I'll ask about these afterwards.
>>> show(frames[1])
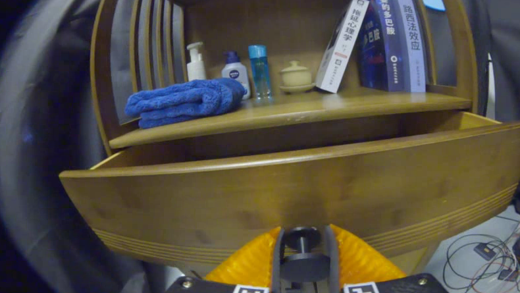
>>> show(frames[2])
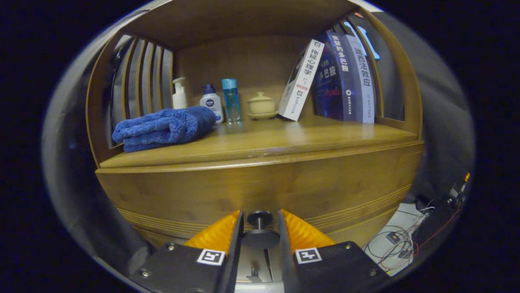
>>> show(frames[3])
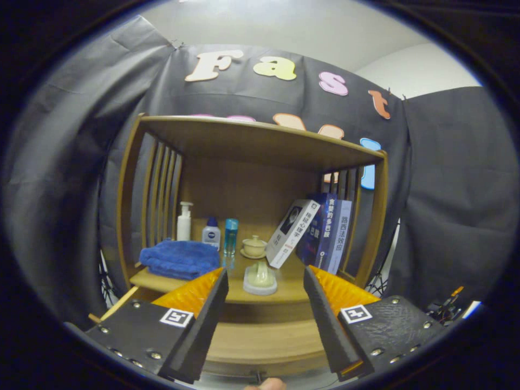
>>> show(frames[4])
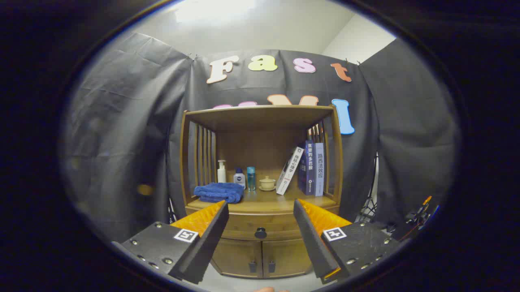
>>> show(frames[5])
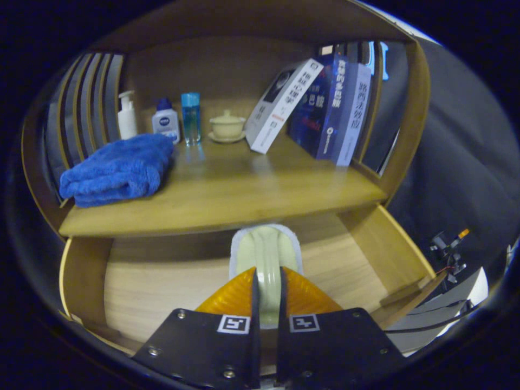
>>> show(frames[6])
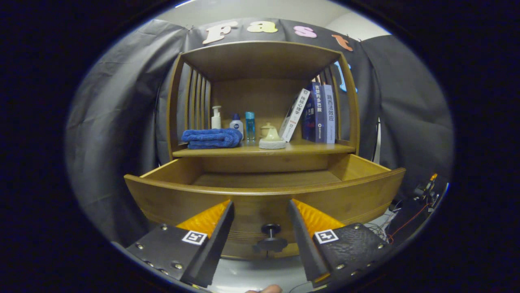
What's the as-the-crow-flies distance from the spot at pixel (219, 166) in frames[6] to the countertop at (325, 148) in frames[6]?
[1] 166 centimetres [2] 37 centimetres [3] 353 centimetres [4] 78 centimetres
[2] 37 centimetres
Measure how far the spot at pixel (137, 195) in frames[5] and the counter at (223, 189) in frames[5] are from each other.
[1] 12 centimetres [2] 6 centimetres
[1] 12 centimetres
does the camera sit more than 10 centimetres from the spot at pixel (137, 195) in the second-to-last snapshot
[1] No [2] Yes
[2] Yes
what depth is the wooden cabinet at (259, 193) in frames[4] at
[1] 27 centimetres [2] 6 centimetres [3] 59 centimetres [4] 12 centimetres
[3] 59 centimetres
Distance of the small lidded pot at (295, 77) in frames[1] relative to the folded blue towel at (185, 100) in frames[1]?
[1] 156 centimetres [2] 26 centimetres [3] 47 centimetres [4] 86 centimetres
[2] 26 centimetres
